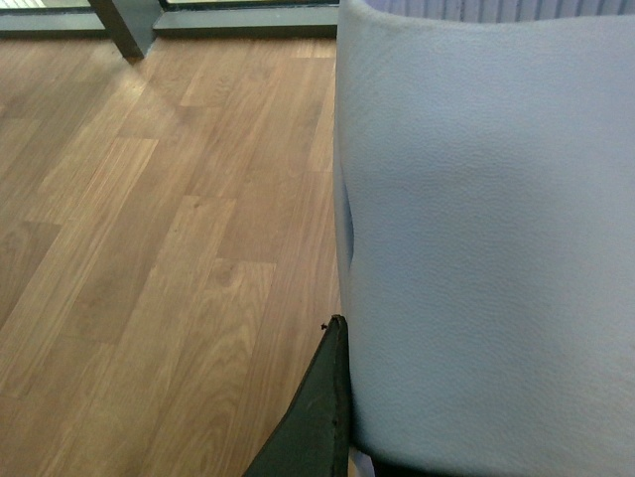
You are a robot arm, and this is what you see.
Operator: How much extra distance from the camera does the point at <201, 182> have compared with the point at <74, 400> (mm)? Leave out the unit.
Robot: 187
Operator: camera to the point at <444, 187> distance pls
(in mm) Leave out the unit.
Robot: 66
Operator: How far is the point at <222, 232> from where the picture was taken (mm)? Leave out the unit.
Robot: 666
